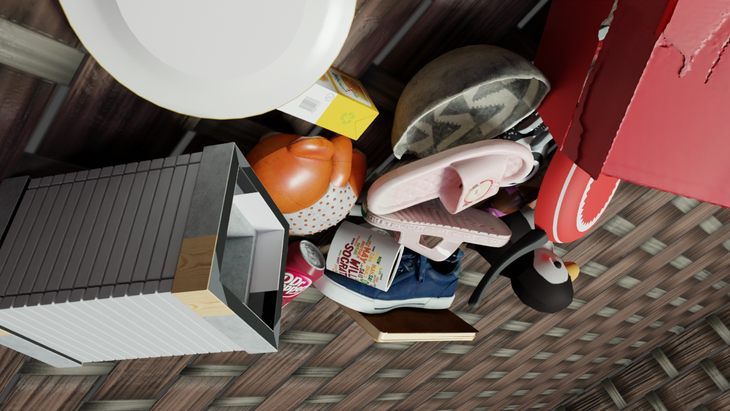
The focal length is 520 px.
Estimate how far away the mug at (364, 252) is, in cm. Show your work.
Opposite edges: (331, 241), (398, 266)
True span across the line of sight ≈ 10.2 cm
Apparent span = √((398 − 331)² + (266 − 241)²) = 72 px
Depth = focal length × true span ÷ apparent span = 520 × 10.2 ÷ 72 = 73.7 cm
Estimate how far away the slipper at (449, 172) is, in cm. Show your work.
Opposite edges: (368, 210), (531, 153)
True span across the line of sight ≈ 21.4 cm
Apparent span = √((531 − 368)² + (210 − 153)²) = 173 px
Depth = focal length × true span ÷ apparent span = 520 × 21.4 ÷ 173 = 64.3 cm
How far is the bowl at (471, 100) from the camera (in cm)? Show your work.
Opposite edges: (392, 127), (550, 83)
True span across the line of sight ≈ 18.2 cm
Apparent span = √((550 − 392)² + (127 − 83)²) = 164 px
Depth = focal length × true span ÷ apparent span = 520 × 18.2 ÷ 164 = 57.7 cm
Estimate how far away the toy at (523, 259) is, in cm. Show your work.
Opposite edges: (468, 300), (572, 299)
True span across the line of sight ≈ 17.4 cm
Apparent span = √((572 − 468)² + (300 − 299)²) = 104 px
Depth = focal length × true span ÷ apparent span = 520 × 17.4 ÷ 104 = 87.0 cm
